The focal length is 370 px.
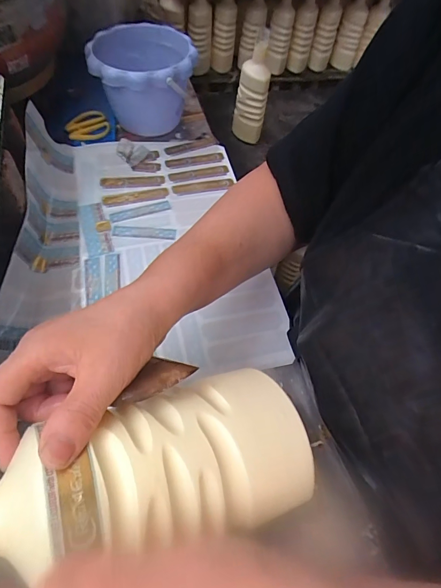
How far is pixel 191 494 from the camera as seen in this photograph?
0.675ft

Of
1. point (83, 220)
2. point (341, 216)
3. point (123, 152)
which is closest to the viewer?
point (341, 216)

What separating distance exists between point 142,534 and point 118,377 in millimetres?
81

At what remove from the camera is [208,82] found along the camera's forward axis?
130.9cm

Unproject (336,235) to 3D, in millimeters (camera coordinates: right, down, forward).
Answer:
(93, -47, 294)

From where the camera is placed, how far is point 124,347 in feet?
0.724

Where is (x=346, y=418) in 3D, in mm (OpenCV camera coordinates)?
(99, 98, 289)

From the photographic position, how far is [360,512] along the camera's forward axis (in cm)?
32.6

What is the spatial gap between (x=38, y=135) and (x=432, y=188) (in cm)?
47.5

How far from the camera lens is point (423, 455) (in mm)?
241

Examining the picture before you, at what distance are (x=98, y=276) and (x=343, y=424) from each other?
0.318m

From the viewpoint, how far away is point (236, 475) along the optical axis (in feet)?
0.745

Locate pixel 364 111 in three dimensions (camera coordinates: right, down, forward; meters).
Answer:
(0.103, -0.131, 0.263)

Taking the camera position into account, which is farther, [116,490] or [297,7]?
[297,7]

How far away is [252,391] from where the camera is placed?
0.885ft

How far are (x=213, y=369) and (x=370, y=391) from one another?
17.5cm

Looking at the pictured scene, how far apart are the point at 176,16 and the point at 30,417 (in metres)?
1.316

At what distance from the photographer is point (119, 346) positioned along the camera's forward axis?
0.721 feet

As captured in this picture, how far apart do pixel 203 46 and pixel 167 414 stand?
4.310 ft

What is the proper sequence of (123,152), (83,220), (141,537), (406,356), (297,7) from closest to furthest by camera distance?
(141,537)
(406,356)
(83,220)
(123,152)
(297,7)

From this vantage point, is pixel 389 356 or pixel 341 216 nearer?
pixel 389 356

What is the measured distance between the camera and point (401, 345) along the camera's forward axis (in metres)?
0.250

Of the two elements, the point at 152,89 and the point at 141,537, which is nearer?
the point at 141,537
